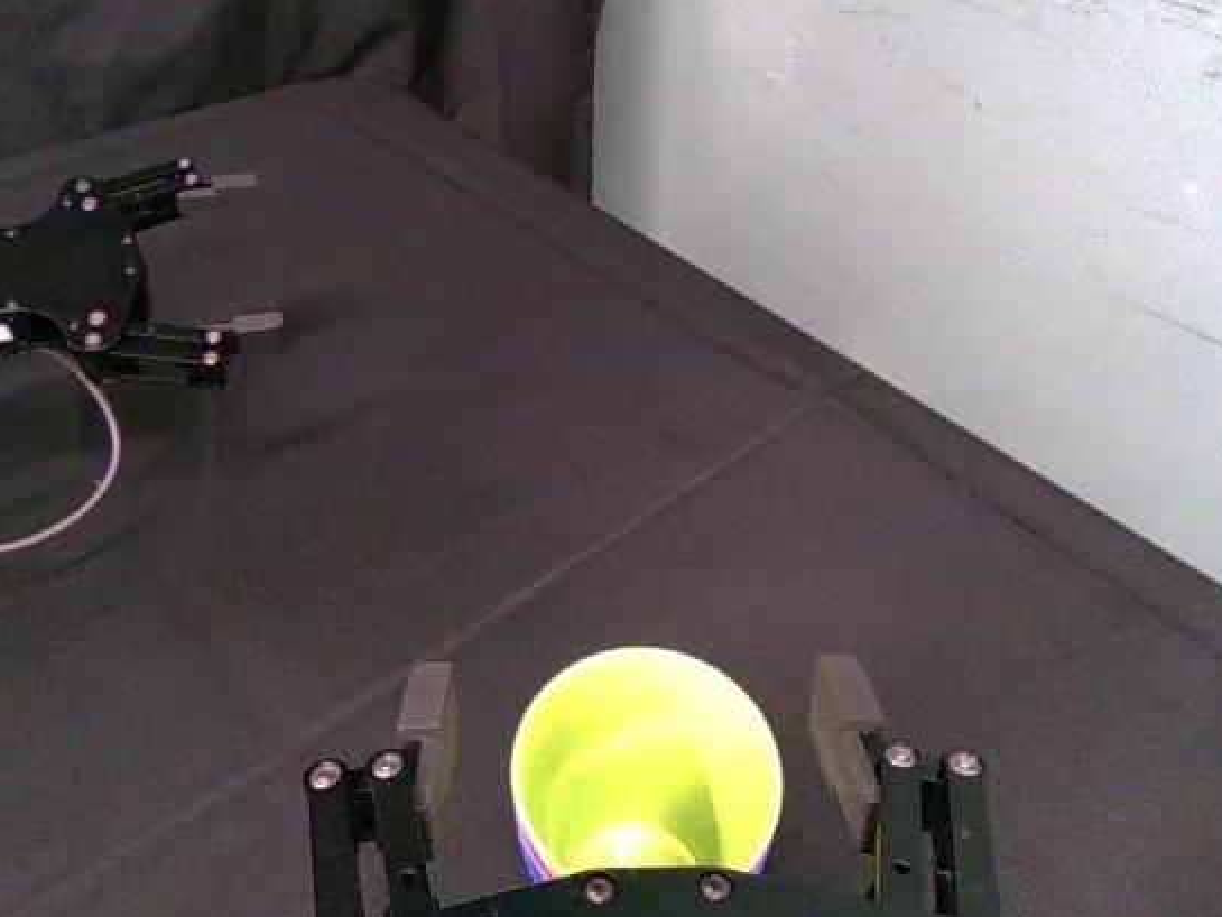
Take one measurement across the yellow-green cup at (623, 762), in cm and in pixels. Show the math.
True size ≈ 6.8 cm
Endpoints: (513, 767), (777, 756)
Apparent size = √((777 - 513)² + (767 - 756)²) = 264 px
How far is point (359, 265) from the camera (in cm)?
57.2
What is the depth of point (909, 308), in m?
0.778
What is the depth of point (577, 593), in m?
0.374
